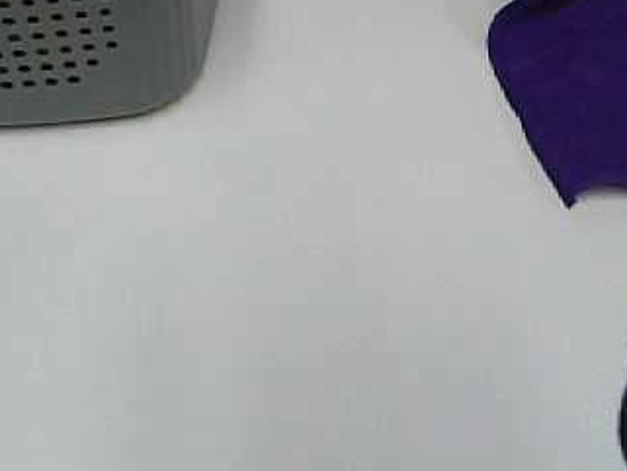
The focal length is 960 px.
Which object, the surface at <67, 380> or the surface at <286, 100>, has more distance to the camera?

Looks like the surface at <286, 100>.

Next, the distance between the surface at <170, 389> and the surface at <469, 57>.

About 0.223 m.

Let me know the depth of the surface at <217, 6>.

About 0.500 m.

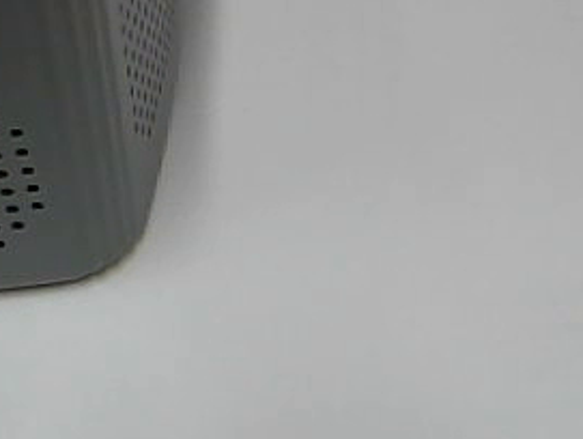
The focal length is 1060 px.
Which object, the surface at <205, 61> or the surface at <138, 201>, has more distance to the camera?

Looks like the surface at <205, 61>.

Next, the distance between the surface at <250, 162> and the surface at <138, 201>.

About 0.077 m.

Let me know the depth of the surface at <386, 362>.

About 0.429 m.

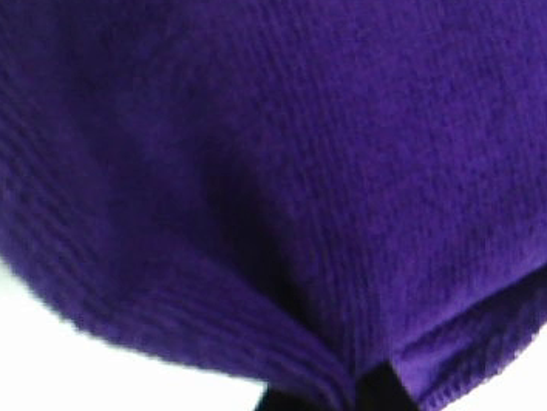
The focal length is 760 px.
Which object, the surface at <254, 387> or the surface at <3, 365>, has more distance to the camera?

Looks like the surface at <254, 387>.

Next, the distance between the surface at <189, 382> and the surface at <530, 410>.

About 0.084 m.

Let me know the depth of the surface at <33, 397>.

About 0.122 m.

